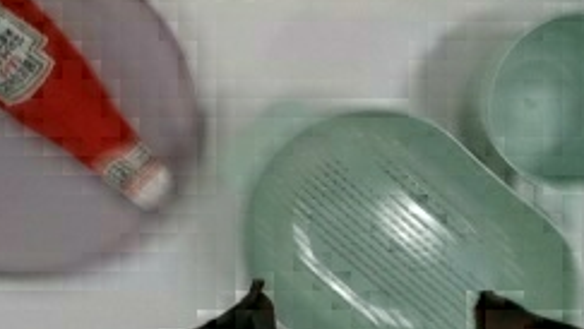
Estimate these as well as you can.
How much distance separates the camera from the point at (462, 150) in centimeters? Round it.
55
distance from camera to the ketchup bottle @ (42, 80) in centimeters? Round it.
50
Distance between the ketchup bottle @ (42, 80) and the point at (575, 279) please
Report lengths in centimeters. Round it.
41
How far into the scene is the point at (467, 142), counting from the camera in centimeters? Round it.
58
What's the 3D distance the point at (462, 150) to the point at (467, 142) in centimeters? Round it.
4
